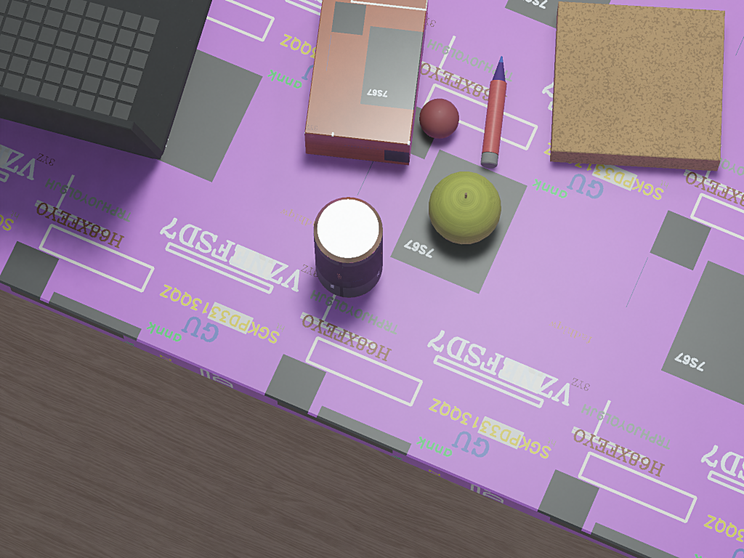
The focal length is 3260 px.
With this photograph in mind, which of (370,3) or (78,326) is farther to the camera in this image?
(78,326)

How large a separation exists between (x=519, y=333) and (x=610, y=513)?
0.199 m

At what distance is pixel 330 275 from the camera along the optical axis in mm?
3144

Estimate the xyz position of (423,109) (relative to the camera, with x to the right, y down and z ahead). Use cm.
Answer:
(5.1, -16.8, 322.6)

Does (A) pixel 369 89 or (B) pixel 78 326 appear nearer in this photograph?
(A) pixel 369 89

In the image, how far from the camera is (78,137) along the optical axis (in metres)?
3.241

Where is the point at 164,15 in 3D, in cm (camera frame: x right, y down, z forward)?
(-20.9, -26.5, 327.6)

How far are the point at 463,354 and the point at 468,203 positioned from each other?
0.149 meters

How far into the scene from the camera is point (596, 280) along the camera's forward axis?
3206 mm

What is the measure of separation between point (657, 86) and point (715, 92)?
2.25 inches

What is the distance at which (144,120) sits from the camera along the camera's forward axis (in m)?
3.243

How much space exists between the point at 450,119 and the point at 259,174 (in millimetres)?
198

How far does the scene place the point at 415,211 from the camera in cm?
322.8

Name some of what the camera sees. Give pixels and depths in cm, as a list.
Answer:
- marker (494,118): 323.8 cm
- ball (439,118): 321.5 cm

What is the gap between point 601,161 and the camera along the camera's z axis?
3.232 meters

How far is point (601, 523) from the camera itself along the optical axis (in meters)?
3.134

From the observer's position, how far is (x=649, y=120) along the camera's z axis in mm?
3220
